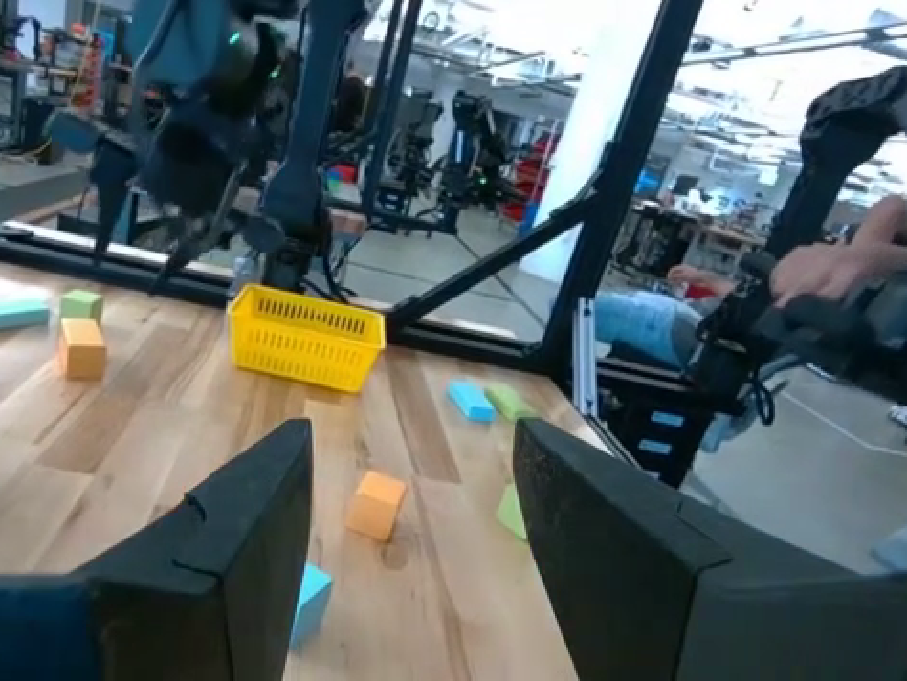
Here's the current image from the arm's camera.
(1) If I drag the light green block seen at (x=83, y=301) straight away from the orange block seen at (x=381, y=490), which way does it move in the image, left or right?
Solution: Left
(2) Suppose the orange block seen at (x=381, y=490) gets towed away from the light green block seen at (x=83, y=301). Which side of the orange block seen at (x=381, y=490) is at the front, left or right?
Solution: Right
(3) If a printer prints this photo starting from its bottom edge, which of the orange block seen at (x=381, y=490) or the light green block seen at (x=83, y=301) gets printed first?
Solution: The orange block
